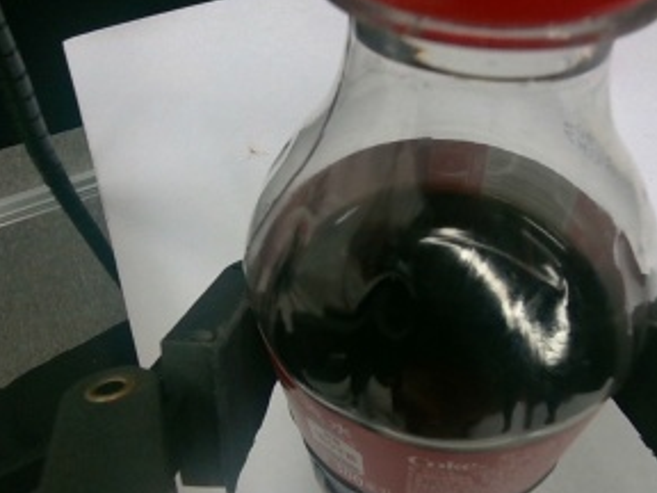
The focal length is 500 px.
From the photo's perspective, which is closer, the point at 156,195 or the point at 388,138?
the point at 388,138

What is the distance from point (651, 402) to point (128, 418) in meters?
0.08

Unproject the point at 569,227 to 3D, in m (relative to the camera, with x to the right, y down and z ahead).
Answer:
(0.033, -0.003, 0.066)

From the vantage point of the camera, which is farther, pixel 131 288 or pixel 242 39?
pixel 242 39

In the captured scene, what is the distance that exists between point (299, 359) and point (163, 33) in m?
0.37

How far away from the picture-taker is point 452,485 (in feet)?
0.25

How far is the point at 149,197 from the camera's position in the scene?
27.3cm

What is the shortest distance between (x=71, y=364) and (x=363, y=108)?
28.5 centimetres

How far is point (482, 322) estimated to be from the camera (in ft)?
0.21

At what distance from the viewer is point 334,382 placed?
72 mm

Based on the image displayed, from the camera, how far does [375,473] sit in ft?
0.26

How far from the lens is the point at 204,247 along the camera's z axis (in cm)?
24.5

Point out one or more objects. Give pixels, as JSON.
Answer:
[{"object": "clear plastic cola bottle", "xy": [452, 313]}]

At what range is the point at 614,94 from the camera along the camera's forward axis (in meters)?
0.28

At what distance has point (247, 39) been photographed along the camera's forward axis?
36.4cm

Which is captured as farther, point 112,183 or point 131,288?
point 112,183

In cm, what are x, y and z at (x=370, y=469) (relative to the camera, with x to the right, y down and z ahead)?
(0.7, 3.6, 8.0)

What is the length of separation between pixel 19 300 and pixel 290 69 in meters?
0.88
